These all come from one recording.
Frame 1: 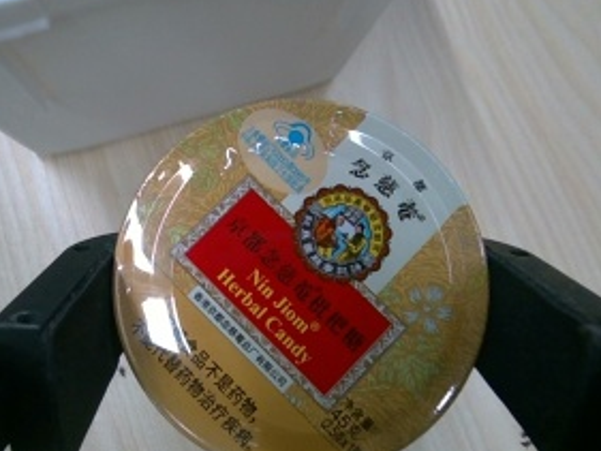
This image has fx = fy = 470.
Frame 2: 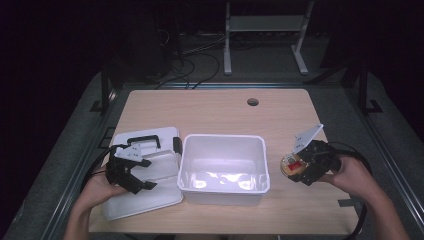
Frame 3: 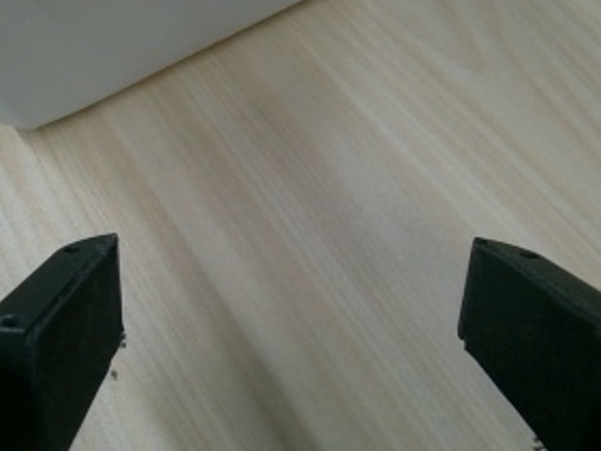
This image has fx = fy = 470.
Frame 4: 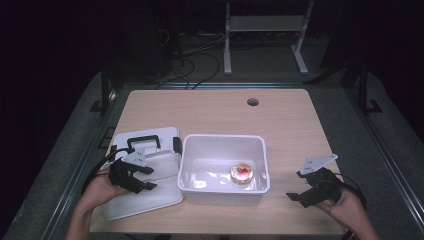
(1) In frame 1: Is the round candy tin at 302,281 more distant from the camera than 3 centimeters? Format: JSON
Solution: {"value": true}
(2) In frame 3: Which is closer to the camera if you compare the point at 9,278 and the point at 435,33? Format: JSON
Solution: {"value": "point at 9,278"}
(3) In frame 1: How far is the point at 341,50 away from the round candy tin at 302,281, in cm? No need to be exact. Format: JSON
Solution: {"value_cm": 14}
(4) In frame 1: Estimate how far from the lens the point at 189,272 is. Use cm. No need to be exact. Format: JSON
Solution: {"value_cm": 8}
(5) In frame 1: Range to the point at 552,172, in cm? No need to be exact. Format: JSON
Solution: {"value_cm": 26}
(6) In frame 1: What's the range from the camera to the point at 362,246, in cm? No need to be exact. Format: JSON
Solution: {"value_cm": 8}
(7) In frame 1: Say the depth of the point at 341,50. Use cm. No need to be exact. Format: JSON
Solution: {"value_cm": 19}
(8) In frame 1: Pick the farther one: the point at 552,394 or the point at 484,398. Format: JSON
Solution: {"value": "point at 484,398"}
